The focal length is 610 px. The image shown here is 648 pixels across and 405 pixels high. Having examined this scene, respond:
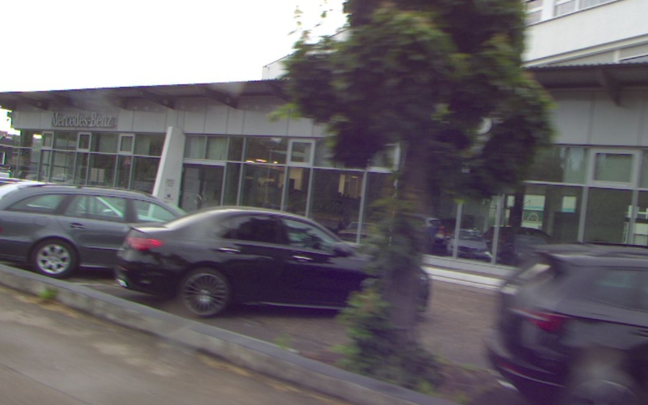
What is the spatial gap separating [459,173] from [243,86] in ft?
52.1

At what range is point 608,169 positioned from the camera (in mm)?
14517

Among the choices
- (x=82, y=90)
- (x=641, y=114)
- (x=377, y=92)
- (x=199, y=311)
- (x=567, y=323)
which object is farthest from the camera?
(x=82, y=90)

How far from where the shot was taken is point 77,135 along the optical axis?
31010mm

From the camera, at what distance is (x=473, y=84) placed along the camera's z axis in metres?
5.56

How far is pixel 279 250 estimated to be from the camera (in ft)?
28.3

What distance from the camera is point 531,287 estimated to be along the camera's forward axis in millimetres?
5089

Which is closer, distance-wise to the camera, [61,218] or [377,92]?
[377,92]

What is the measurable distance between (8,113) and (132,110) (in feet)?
37.9

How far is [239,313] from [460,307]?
4.68 meters

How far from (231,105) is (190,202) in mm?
4891

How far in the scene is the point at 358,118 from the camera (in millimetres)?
6582

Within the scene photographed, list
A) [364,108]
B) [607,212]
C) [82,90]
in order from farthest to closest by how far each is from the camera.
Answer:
[82,90], [607,212], [364,108]

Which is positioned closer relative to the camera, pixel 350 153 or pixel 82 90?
pixel 350 153

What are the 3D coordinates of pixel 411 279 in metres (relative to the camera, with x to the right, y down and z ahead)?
(0.91, 0.76, 6.24)

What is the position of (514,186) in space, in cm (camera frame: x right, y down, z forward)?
(205, -17, 639)

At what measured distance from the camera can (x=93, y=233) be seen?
10.3 m

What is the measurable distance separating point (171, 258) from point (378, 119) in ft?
12.2

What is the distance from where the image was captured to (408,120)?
5.51 m

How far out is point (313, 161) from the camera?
2088 cm

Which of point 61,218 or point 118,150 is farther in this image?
point 118,150

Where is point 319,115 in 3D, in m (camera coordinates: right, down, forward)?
(-0.03, -0.86, 6.44)

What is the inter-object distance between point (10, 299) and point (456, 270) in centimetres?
1173
